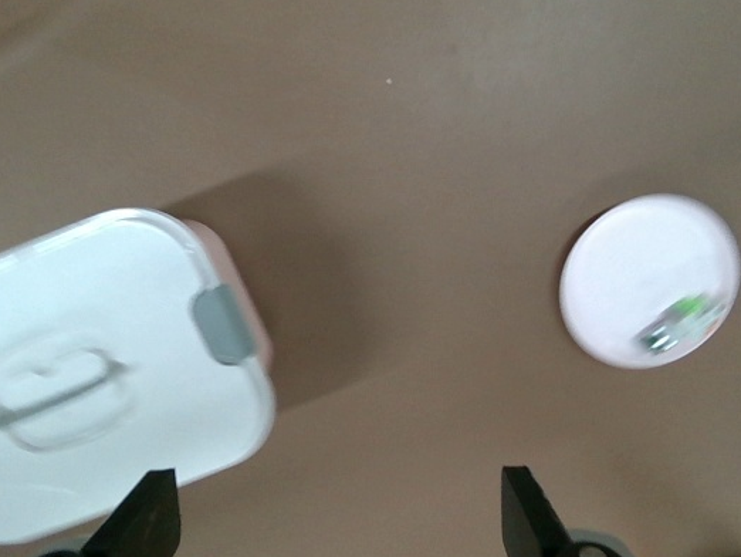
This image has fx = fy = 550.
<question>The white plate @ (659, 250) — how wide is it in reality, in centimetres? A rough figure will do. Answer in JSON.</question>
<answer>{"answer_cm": 19}</answer>
